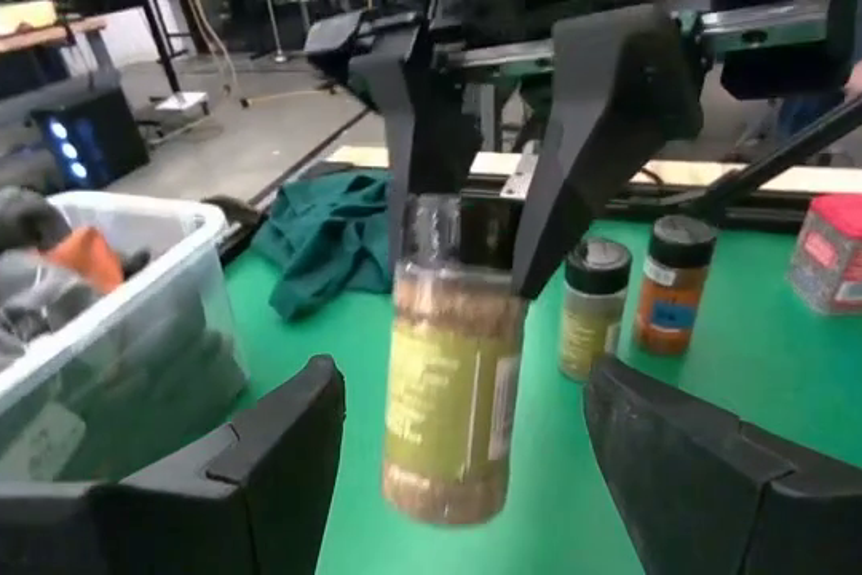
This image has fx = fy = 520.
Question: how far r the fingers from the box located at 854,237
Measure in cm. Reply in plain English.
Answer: The box located at 854,237 sits 44.4 cm from the gripper's fingertips.

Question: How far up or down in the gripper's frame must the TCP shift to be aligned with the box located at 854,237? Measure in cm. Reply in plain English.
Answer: The up/down offset of the box located at 854,237 from the tool axis, in the gripper's frame, is 3.9 cm down.

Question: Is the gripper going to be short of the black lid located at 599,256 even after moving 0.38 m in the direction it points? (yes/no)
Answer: no

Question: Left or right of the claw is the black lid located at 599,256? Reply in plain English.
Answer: Aligning the TCP with the black lid located at 599,256 requires a shift to the right.

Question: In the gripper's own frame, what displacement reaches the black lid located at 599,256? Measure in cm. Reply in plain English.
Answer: The fingertips will meet the black lid located at 599,256 after a gripper-frame move of 11.7 cm right, 4.4 cm down and 25.1 cm forward.

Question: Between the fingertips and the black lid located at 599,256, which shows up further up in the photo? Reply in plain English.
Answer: The black lid located at 599,256 is further up in the photo.

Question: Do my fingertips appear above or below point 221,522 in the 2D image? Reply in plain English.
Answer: In the 2D image, the fingertips are above point 221,522.

